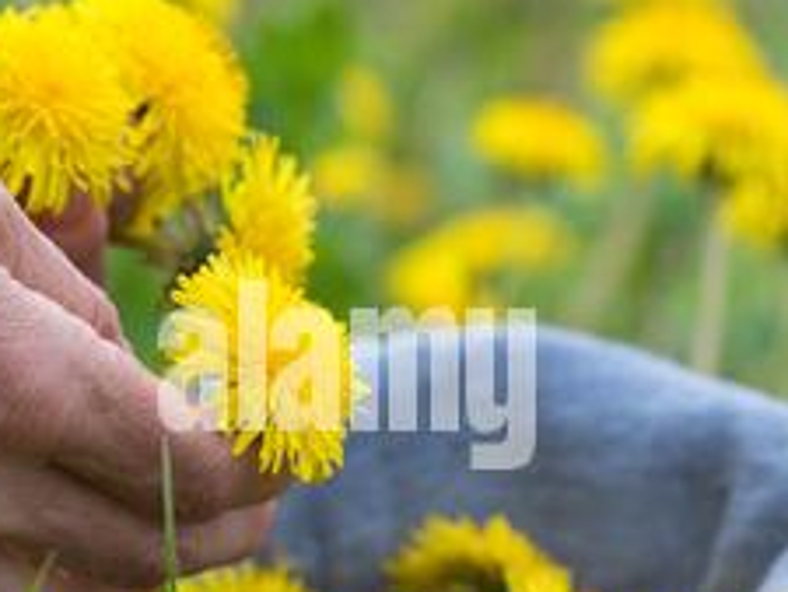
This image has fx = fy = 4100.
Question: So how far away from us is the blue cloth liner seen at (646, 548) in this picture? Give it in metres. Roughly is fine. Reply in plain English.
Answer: The blue cloth liner seen at (646, 548) sits 1.05 metres from the camera.

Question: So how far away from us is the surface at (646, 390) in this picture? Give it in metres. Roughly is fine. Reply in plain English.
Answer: The surface at (646, 390) sits 1.05 metres from the camera.

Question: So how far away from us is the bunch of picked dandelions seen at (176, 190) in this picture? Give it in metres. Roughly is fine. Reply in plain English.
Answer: The bunch of picked dandelions seen at (176, 190) sits 0.94 metres from the camera.

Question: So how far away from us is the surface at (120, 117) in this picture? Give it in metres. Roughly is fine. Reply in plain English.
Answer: The surface at (120, 117) sits 0.91 metres from the camera.

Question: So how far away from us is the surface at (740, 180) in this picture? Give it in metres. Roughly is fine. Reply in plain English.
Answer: The surface at (740, 180) sits 1.29 metres from the camera.

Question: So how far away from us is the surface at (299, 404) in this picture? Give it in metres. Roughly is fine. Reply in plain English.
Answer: The surface at (299, 404) sits 0.85 metres from the camera.

